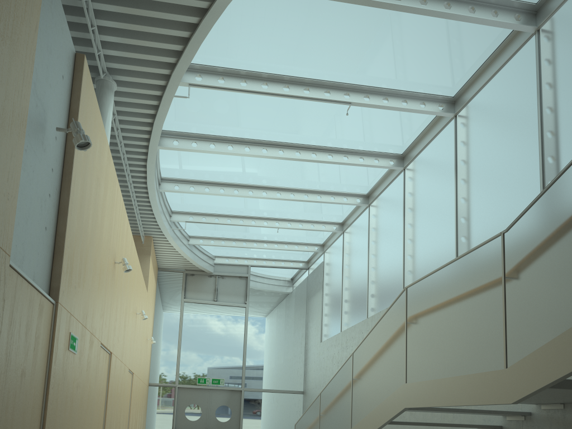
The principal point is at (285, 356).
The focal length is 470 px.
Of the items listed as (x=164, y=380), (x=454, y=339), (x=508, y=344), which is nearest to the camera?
(x=508, y=344)

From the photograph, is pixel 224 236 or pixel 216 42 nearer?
pixel 216 42

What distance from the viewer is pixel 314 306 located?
14.4m

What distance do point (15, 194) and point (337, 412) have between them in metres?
5.07

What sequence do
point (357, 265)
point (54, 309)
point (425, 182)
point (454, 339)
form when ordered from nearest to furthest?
point (54, 309) < point (454, 339) < point (425, 182) < point (357, 265)

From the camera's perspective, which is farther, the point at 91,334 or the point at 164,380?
the point at 164,380

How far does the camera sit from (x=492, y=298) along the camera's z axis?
139 inches

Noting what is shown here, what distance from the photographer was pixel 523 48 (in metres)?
5.79

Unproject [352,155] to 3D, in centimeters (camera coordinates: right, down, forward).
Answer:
(121, -368, 867)

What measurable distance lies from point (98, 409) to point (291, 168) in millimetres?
6017

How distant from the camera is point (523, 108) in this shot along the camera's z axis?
5718 millimetres

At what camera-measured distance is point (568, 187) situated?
9.45ft

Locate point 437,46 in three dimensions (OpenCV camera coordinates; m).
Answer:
(1.93, -3.97, 6.07)

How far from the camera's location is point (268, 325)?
1497cm

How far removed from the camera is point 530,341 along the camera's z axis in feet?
10.2

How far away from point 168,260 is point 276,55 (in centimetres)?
823

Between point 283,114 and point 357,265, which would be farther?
point 357,265

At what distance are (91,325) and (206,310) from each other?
9.82 metres

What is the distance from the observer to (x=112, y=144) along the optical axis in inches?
291

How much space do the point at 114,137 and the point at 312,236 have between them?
6.77 meters

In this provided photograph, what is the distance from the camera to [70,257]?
384cm

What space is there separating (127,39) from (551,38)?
15.5 feet

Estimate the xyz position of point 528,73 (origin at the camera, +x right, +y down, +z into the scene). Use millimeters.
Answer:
(2897, -3379, 5664)
